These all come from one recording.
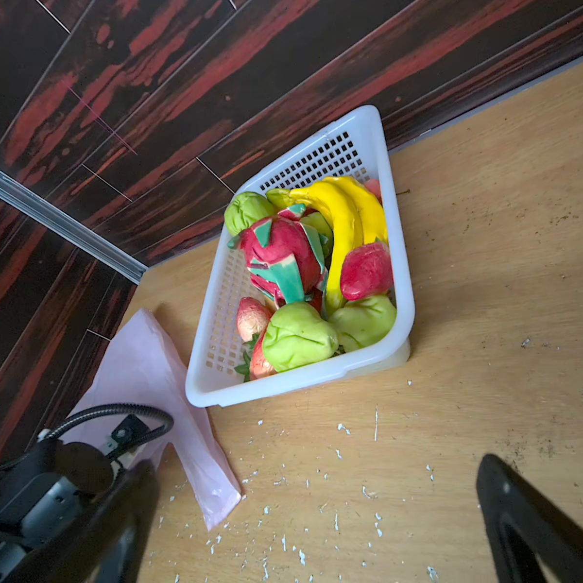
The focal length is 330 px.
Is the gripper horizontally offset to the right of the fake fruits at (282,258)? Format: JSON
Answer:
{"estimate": true}
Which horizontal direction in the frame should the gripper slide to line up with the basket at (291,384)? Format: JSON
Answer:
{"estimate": "left"}
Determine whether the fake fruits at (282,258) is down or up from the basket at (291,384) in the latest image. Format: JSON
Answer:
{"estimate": "up"}
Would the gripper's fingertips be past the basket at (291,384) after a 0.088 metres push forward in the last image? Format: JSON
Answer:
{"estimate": false}
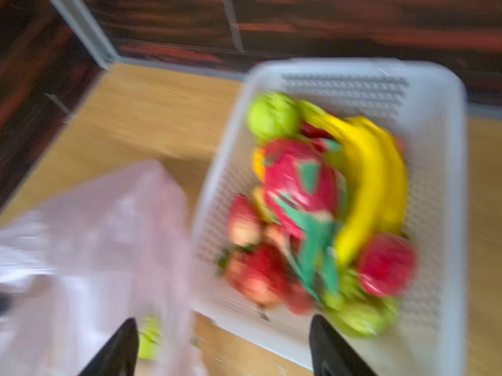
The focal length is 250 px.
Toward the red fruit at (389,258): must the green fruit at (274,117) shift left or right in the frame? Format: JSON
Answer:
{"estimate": "right"}
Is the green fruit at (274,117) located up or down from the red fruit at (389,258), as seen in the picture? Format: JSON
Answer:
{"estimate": "up"}
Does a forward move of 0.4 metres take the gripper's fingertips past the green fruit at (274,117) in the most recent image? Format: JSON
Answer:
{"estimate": true}
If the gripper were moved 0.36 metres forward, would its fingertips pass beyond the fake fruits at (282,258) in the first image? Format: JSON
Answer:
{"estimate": true}
